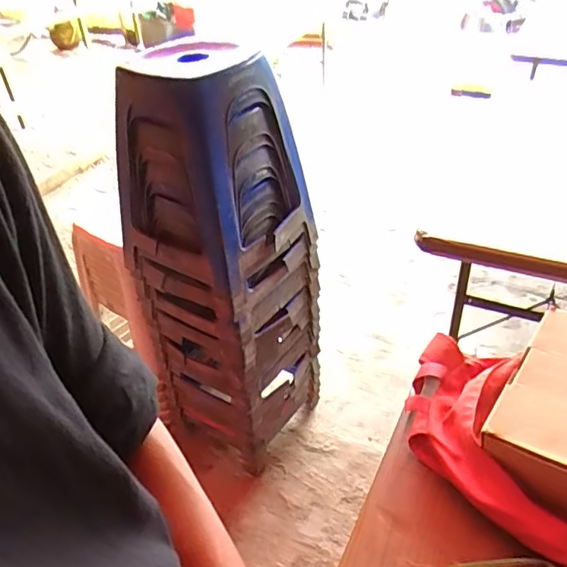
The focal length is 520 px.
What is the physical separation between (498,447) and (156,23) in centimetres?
239.7

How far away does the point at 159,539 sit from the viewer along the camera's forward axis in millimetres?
313

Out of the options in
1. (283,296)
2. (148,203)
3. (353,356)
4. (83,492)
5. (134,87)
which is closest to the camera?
(83,492)

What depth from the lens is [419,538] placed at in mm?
649

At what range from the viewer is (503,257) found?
1073mm

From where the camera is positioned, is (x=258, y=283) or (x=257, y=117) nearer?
(x=257, y=117)

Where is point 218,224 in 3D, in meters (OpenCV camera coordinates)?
(-0.127, -0.115, 1.019)

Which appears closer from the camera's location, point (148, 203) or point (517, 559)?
point (517, 559)

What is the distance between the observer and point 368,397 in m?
1.712

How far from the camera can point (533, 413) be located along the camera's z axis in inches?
25.51

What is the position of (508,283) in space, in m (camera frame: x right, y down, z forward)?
(0.877, 0.001, 2.032)

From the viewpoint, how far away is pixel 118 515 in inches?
10.62

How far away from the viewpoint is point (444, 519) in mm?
659

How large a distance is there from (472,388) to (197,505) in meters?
0.503

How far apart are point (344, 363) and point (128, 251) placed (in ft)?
3.003

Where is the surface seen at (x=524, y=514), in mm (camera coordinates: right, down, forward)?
(286, 273, 618)

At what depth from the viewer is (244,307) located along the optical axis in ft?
3.657

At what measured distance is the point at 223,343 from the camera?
1.193m

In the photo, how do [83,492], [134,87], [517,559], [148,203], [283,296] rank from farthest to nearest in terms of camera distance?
[283,296] > [148,203] > [134,87] > [517,559] > [83,492]

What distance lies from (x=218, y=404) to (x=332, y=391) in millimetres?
478

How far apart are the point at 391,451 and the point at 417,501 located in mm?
92

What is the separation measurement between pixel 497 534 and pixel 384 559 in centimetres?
13.7

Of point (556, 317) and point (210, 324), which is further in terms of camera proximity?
point (210, 324)
